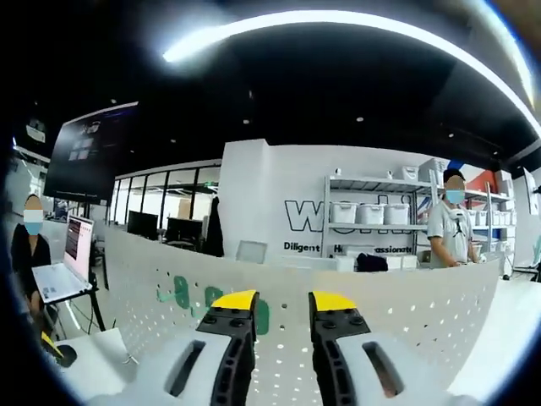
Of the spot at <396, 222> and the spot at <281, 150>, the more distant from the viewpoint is the spot at <281, 150>.
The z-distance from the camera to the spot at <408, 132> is 2.1 metres.
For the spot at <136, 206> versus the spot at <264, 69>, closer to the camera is the spot at <264, 69>.
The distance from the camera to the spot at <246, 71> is 1.7 metres.
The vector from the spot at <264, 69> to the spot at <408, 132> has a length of 2.3 metres.
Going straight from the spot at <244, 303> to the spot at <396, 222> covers 2.3 metres.
